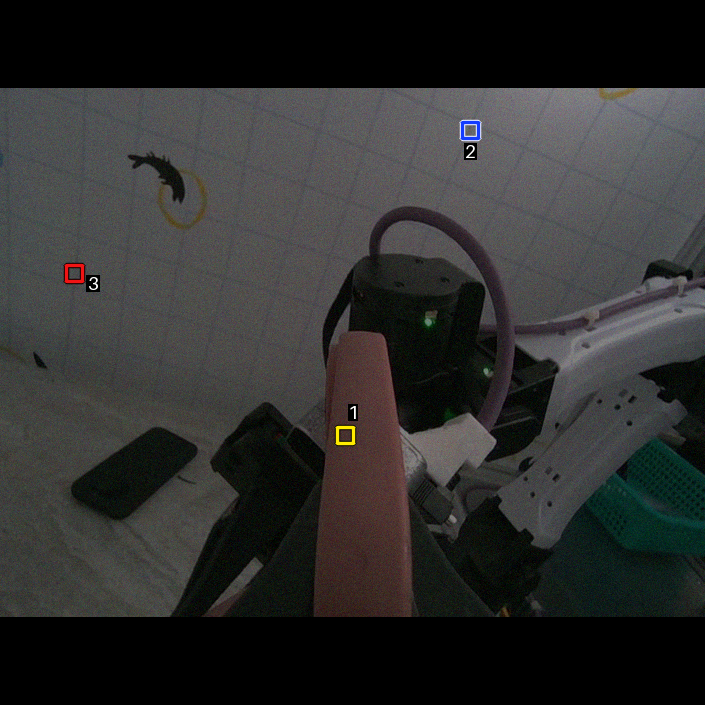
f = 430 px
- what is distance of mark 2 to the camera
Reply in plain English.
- About 58.7 cm.
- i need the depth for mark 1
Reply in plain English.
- 7.2 cm from the camera.
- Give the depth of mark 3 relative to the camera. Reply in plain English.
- I'd estimate 64.4 cm.
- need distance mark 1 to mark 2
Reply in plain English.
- About 62.9 cm.
